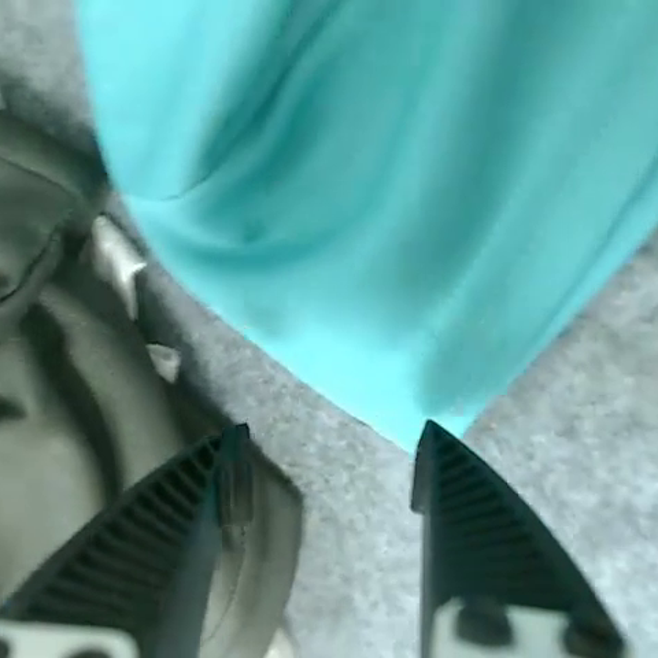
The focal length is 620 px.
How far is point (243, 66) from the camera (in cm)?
12.5
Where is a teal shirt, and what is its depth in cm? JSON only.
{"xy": [395, 188], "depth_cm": 12.4}
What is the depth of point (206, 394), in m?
0.171
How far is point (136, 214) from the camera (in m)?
0.151
